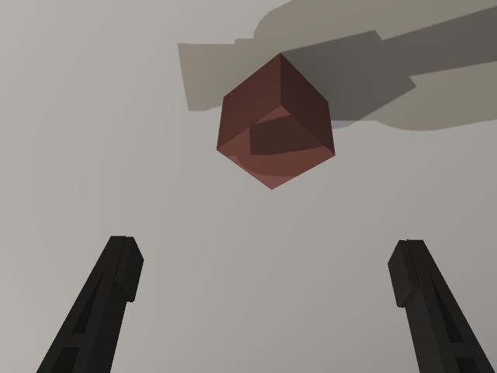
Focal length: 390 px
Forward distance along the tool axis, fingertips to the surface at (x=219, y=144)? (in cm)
4 cm.
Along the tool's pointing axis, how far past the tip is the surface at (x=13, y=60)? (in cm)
7 cm.
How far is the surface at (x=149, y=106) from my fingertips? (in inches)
3 in.
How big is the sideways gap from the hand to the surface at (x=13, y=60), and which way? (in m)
0.09 m to the left.
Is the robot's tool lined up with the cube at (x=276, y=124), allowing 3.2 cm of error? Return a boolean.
True
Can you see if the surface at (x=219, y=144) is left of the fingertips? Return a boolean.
True
